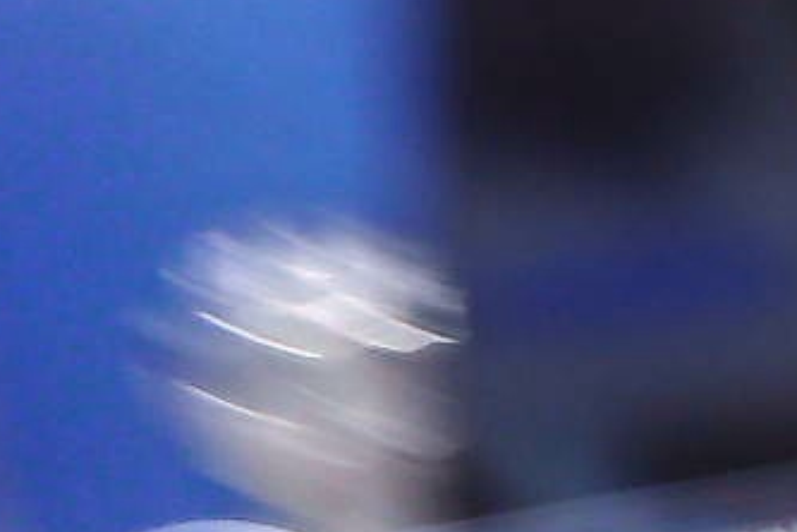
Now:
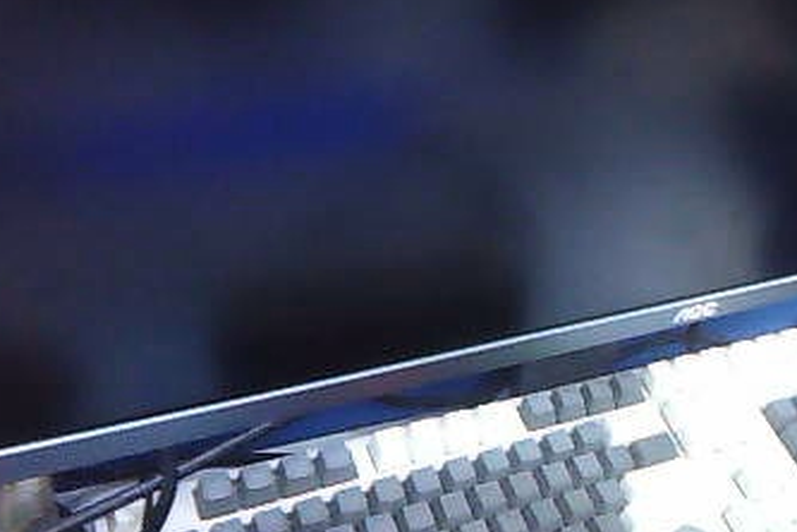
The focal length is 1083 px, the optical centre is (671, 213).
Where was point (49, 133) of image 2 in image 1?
[535, 277]
